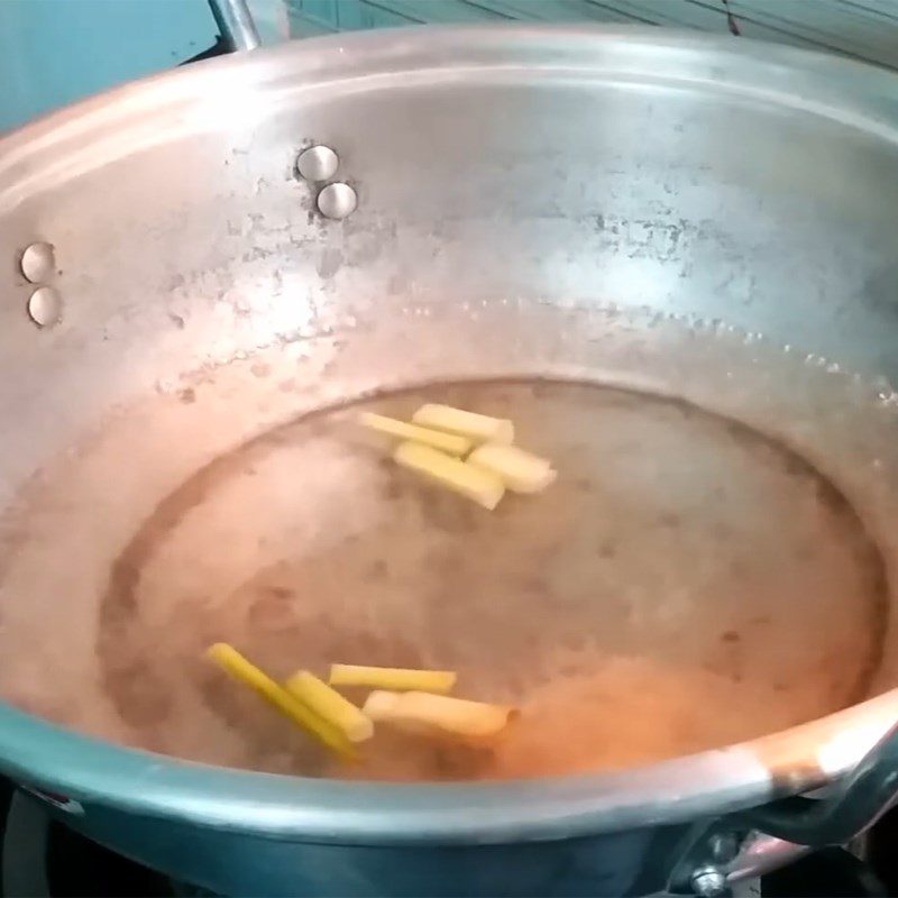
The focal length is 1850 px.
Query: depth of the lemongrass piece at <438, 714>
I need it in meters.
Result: 0.747 m
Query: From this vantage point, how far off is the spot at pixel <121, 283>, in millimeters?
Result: 905 mm
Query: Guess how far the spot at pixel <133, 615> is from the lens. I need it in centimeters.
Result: 82.3 cm
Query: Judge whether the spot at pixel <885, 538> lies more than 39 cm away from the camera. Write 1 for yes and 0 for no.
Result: 1
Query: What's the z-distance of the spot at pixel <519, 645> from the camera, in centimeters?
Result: 79.4 cm
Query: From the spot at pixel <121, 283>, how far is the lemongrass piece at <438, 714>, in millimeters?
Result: 290 mm
